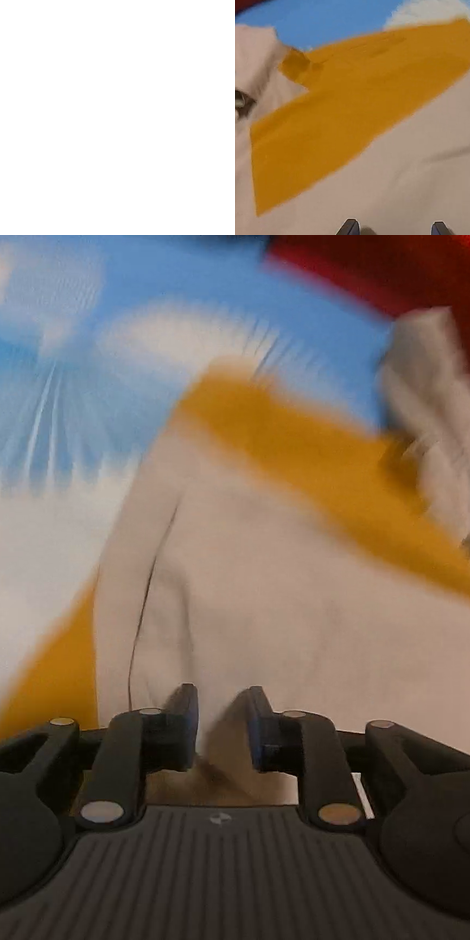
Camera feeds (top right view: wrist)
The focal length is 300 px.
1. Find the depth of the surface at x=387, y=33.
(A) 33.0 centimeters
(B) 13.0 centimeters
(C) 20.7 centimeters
A
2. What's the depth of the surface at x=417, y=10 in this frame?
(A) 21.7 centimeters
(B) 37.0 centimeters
B
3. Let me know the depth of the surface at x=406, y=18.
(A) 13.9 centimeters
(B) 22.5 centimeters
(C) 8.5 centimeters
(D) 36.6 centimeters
D
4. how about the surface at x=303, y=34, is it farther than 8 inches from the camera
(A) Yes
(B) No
A
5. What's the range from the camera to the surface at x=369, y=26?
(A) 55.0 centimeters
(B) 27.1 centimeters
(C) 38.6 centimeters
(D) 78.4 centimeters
C
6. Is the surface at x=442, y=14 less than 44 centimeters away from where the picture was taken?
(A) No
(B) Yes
B
